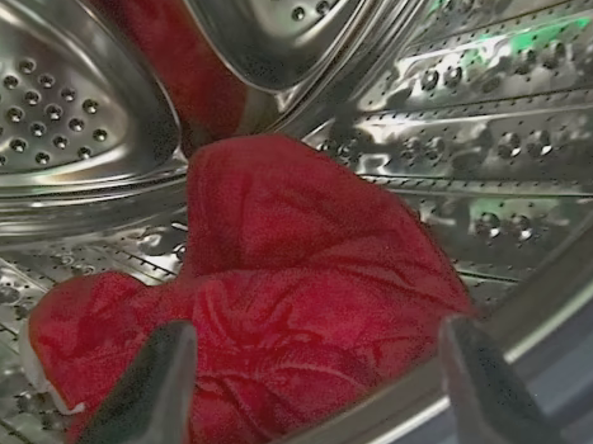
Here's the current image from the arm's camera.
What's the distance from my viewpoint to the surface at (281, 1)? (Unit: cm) 41.5 centimetres
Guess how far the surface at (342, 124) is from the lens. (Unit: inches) 16.2 inches
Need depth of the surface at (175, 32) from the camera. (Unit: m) 0.412 metres
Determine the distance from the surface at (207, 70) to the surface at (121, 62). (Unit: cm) 5.5 centimetres
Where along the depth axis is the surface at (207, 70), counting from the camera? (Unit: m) 0.434 metres
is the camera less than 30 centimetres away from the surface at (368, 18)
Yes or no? no
